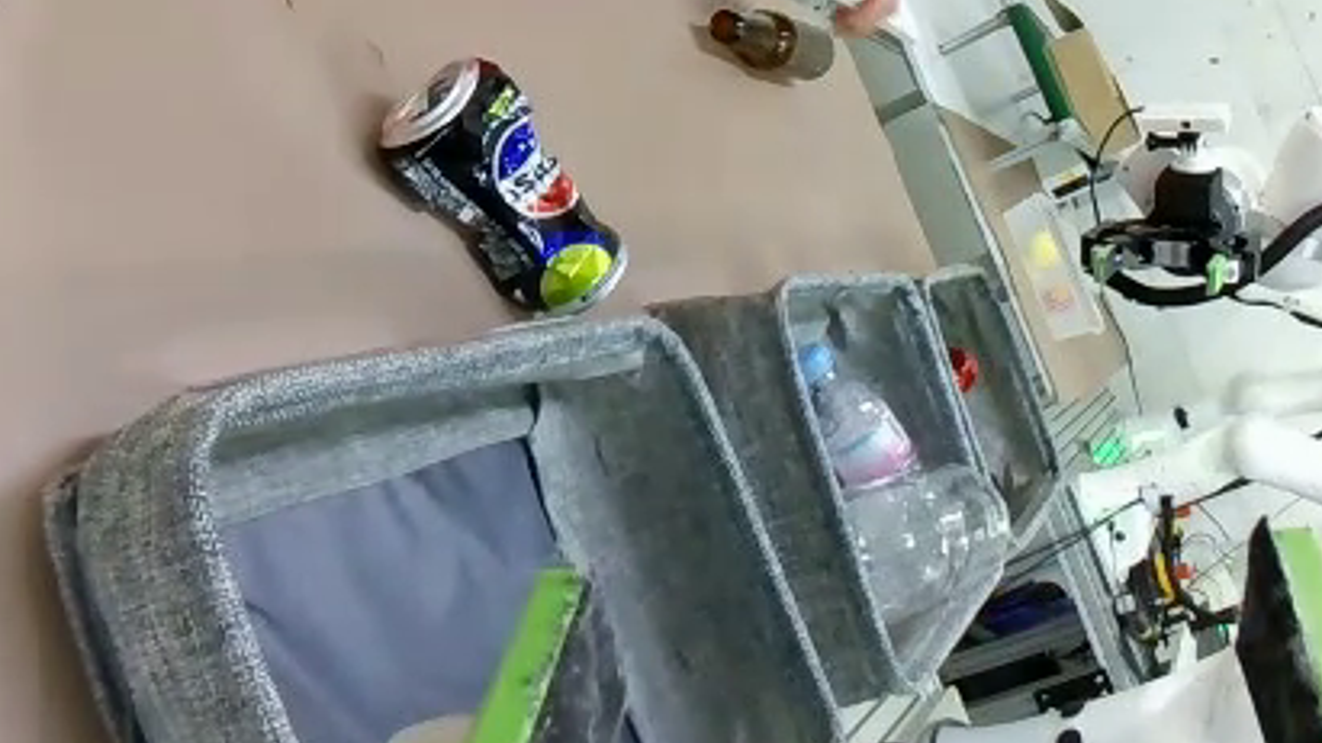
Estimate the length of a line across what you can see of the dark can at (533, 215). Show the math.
Physical size: about 13.2 cm
Edges: (416, 93), (608, 292)
Size in pixels = sqrt((608 - 416)^2 + (292 - 93)^2) = 277 px
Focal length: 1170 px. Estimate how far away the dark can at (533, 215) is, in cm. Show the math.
Distance from the camera = focal length * physical size / size in pixels = 1170 * 13.2 / 277 = 55.8 cm
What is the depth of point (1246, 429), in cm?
214.3
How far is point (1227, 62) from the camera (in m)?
3.461
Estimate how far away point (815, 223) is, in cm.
98.6
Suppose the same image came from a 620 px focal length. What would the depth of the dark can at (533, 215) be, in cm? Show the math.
Distance from the camera = focal length * physical size / size in pixels = 620 * 13.2 / 277 = 29.5 cm
